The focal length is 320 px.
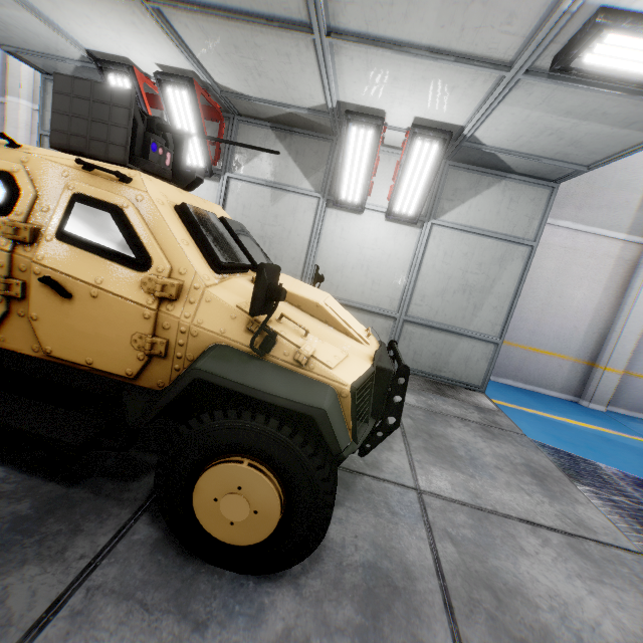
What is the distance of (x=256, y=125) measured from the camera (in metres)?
6.07

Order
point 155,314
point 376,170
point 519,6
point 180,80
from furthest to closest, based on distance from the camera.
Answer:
point 376,170, point 180,80, point 519,6, point 155,314

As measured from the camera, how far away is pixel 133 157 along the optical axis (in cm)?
247

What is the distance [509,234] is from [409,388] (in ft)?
11.0

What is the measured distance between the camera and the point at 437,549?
2342mm

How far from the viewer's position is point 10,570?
62.8 inches

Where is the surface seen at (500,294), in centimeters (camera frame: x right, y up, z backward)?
(339, 50, -608)

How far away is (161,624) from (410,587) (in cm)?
142

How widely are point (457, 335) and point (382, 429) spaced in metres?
4.48

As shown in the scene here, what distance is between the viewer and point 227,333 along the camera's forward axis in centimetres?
188

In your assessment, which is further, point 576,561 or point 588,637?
point 576,561

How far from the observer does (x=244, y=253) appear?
2799 millimetres

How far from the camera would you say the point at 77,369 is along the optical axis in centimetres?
202

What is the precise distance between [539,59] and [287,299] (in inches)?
129

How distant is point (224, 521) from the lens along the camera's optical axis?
1.70 m

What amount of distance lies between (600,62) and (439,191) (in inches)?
123

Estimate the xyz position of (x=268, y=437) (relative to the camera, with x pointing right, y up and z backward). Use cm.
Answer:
(-27, -60, -165)

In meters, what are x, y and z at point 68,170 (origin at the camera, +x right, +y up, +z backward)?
(-1.59, 0.95, -2.03)

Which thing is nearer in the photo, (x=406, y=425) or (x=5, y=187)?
(x=5, y=187)

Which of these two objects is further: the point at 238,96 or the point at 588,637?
the point at 238,96

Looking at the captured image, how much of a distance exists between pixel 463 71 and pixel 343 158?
226cm

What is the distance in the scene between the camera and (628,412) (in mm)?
8047

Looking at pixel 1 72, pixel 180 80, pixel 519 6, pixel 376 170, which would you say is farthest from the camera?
pixel 1 72
